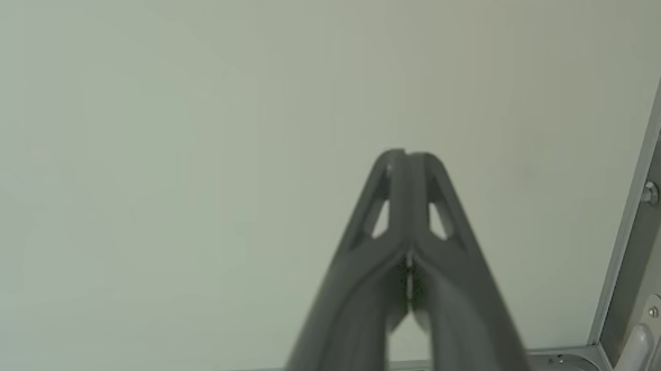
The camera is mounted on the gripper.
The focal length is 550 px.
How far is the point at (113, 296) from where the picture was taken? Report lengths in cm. 87.3
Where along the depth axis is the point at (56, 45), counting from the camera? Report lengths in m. 0.660
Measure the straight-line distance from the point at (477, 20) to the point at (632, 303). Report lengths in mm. 600
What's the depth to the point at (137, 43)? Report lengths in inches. 25.9
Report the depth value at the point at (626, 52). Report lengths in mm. 648
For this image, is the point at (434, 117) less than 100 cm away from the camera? Yes
